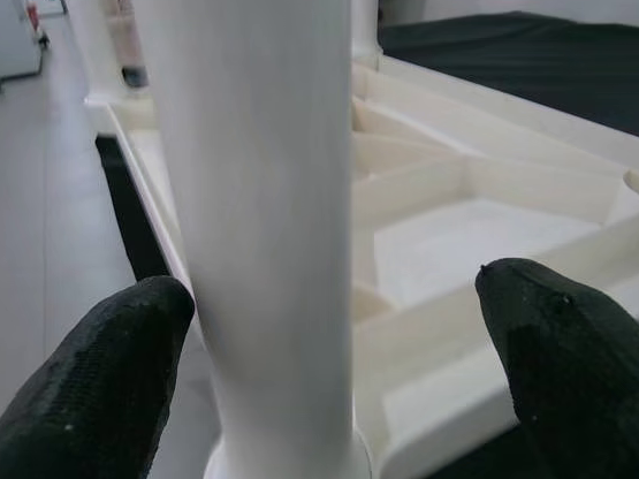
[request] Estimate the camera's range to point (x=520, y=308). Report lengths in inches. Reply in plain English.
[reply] Depth: 3.2 in.
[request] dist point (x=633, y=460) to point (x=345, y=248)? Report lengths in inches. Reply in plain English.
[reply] 2.1 in or so.
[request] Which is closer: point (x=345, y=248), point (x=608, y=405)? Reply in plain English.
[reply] That would be point (x=608, y=405).
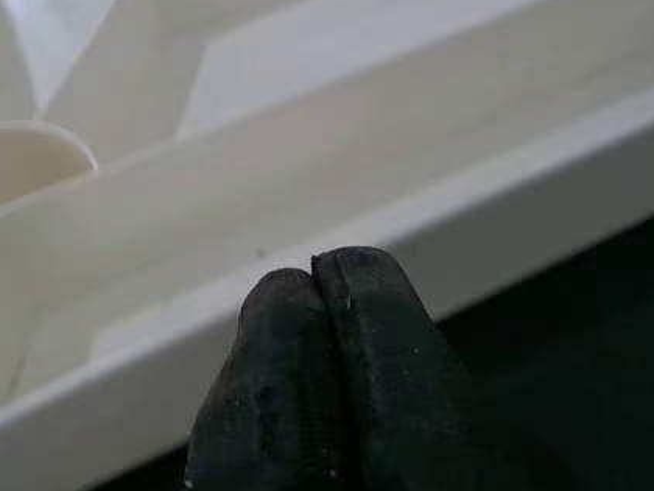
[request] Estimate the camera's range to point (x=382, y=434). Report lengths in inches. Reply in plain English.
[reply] Depth: 2.4 in.
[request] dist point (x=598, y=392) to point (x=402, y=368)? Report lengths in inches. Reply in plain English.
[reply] 2.6 in or so.
